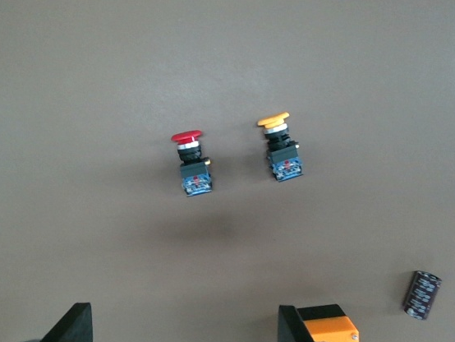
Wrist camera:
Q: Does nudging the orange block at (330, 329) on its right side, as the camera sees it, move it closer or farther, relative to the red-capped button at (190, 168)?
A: Closer.
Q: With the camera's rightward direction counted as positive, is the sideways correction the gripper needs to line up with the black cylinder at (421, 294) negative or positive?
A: Positive.
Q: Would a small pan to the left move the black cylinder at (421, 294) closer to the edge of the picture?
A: Yes.
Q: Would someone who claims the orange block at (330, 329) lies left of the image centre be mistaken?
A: Yes.
